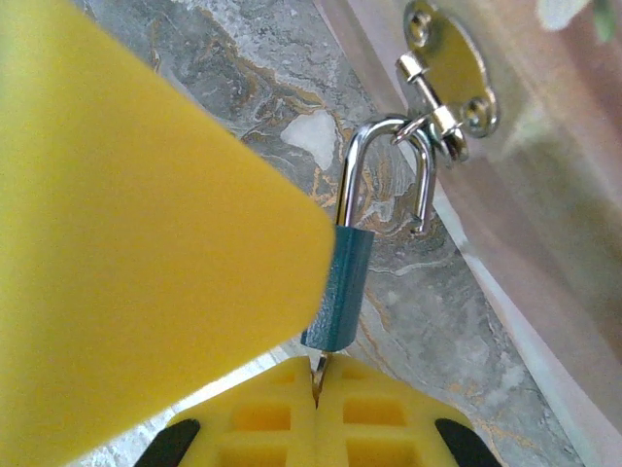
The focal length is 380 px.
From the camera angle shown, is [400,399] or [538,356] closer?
[400,399]

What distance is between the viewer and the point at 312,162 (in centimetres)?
13.5

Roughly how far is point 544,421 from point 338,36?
0.147 meters

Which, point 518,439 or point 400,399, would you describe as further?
point 518,439

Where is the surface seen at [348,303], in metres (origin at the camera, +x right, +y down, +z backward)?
(0.008, 0.015, -0.081)

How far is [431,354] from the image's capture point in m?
0.125

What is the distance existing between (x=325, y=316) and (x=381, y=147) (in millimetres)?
73

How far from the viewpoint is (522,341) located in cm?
12.2

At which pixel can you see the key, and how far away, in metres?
(322, 367), 0.082 metres

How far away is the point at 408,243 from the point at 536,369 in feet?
0.187

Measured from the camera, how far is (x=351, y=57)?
5.34 inches

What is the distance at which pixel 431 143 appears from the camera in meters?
0.087

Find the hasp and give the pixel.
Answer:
[449, 68]

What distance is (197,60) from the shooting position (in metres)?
0.143

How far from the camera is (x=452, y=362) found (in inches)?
4.89

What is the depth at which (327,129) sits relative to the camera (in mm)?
135

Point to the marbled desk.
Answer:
(244, 108)

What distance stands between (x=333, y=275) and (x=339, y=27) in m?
0.100

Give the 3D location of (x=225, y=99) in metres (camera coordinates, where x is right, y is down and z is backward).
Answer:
(-0.032, -0.049, -0.141)

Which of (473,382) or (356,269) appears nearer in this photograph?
(356,269)
